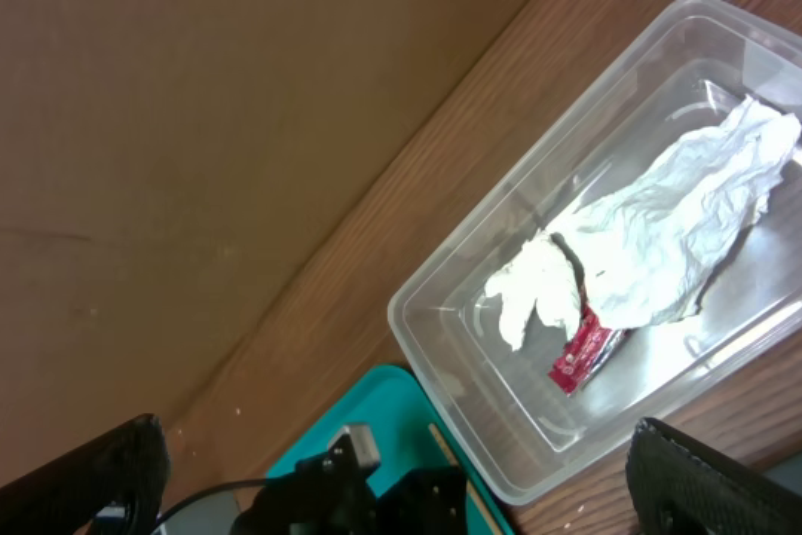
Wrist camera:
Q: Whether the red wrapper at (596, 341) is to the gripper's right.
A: Yes.
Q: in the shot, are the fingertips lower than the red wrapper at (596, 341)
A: Yes.
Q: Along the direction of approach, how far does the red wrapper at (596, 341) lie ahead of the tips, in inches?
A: 9.6 in along the approach axis.
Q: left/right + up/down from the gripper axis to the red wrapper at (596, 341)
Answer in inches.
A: Move 6.1 in right and 5.4 in down.
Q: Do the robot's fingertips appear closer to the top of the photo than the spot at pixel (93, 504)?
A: Yes.
